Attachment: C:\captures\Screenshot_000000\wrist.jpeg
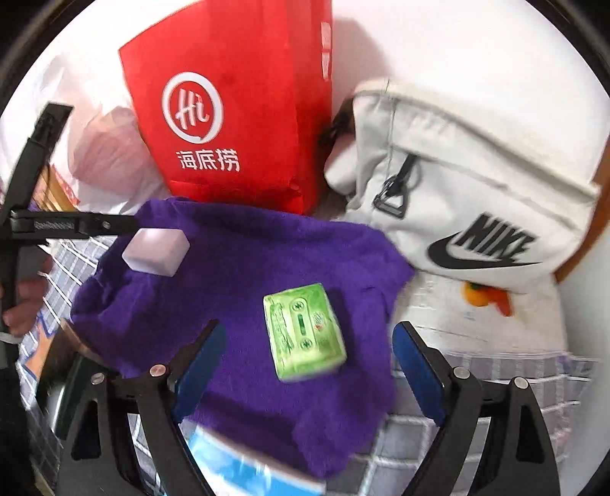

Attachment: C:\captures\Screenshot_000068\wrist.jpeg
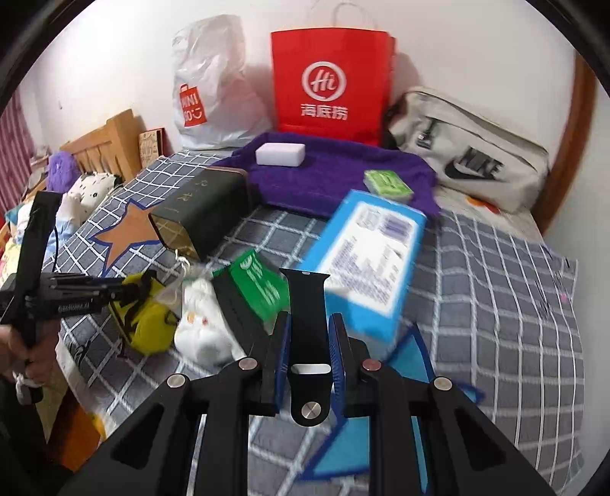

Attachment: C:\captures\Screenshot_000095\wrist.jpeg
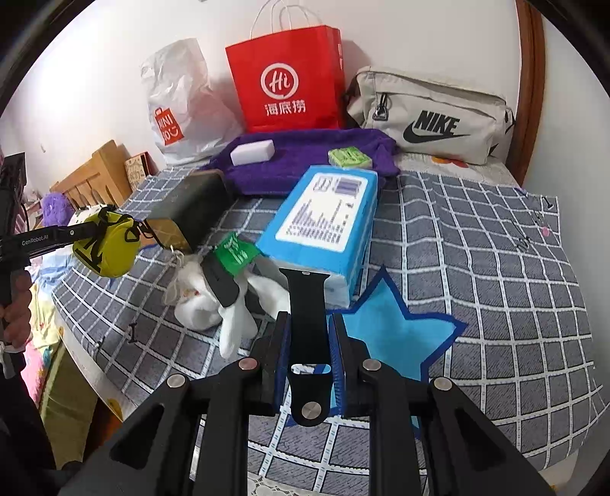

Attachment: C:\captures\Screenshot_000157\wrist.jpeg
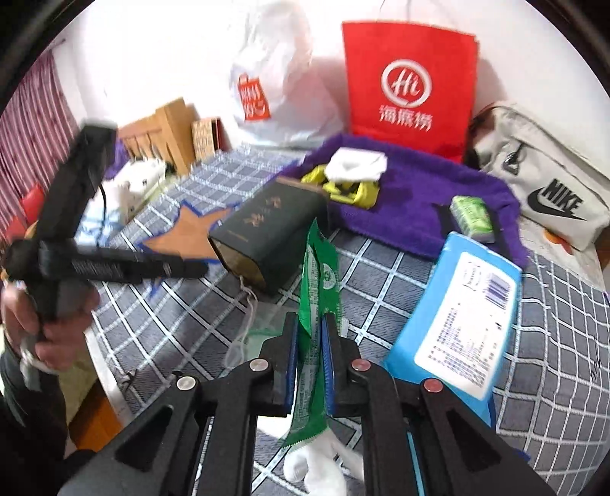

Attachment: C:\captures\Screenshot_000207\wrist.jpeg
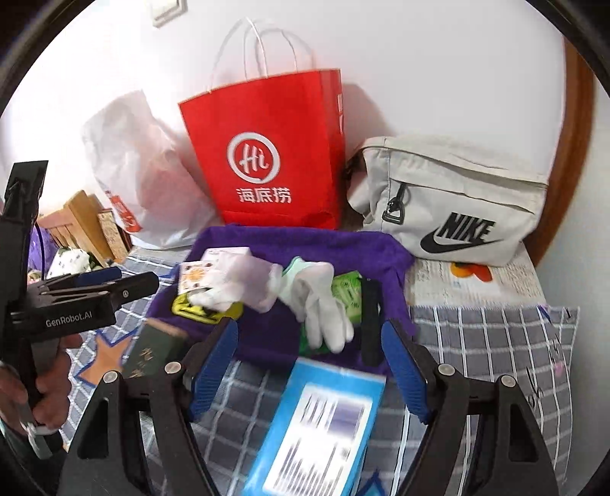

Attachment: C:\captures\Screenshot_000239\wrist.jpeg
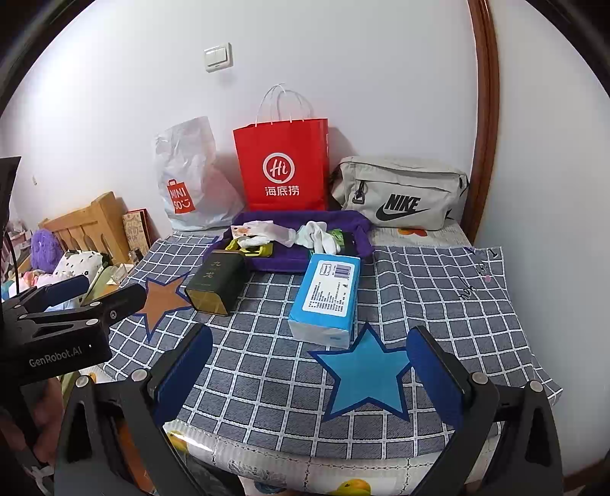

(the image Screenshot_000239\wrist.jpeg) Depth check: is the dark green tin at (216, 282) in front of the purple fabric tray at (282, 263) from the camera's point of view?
Yes
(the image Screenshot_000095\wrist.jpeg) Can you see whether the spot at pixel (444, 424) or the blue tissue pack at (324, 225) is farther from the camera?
The blue tissue pack at (324, 225)
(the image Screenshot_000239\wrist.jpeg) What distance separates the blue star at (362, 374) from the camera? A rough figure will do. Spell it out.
Thirty centimetres
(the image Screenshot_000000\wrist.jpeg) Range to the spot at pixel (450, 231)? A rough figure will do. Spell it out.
Nineteen centimetres
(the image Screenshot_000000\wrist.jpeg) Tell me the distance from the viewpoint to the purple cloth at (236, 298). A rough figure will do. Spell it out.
Twenty-two centimetres
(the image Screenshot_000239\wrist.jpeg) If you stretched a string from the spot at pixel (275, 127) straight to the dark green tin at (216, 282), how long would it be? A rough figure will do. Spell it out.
Thirty-nine centimetres
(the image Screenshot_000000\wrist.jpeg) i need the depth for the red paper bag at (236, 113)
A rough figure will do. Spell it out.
Eighteen centimetres
